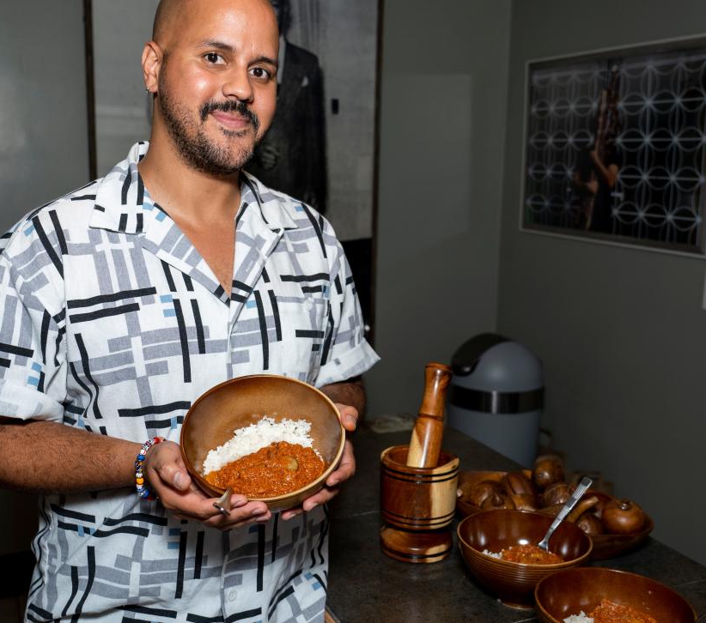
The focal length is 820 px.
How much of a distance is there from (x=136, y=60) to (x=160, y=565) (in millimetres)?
2324

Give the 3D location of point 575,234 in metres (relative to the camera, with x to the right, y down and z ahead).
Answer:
(0.92, -0.32, 3.44)

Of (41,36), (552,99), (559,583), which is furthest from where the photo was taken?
(552,99)

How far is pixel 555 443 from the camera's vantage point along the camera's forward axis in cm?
363

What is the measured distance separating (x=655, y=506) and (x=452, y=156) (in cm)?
176

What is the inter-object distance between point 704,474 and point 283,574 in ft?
6.60

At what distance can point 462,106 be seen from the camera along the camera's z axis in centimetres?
380

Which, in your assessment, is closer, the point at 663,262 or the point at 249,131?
the point at 249,131

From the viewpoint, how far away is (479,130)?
3862 millimetres

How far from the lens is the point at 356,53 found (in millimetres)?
3489

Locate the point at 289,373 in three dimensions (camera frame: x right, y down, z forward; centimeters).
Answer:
(-11, 11, 139)

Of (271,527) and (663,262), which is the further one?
(663,262)

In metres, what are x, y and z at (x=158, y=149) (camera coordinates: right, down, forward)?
(-0.32, -0.27, 1.36)

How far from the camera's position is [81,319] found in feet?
3.95

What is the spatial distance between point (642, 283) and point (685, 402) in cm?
47

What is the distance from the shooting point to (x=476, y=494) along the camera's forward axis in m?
1.63

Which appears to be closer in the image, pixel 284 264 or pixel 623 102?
pixel 284 264

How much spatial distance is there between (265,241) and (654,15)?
2225 millimetres

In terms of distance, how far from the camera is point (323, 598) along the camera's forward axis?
1412 mm

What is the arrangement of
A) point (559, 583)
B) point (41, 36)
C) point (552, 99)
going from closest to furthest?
point (559, 583) < point (41, 36) < point (552, 99)

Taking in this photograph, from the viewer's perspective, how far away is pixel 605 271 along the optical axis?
3.28 meters

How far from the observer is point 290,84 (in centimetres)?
336

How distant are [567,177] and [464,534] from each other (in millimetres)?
2359
